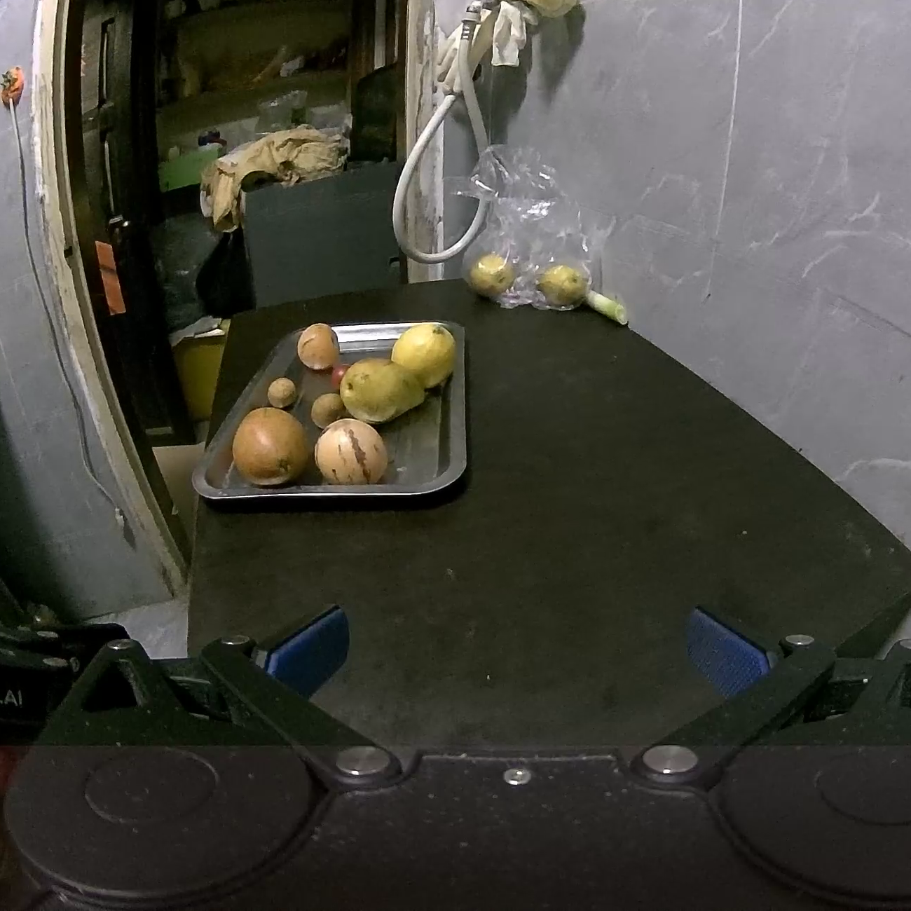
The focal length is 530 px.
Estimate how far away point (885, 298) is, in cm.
29.0
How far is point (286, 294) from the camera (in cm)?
120.8
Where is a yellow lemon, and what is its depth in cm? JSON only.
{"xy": [425, 354], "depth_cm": 42.3}
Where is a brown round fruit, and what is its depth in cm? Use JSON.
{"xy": [270, 447], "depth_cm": 32.2}
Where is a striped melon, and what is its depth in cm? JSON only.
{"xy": [352, 453], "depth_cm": 33.1}
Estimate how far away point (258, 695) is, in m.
0.069
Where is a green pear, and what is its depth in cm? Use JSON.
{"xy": [380, 391], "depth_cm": 38.6}
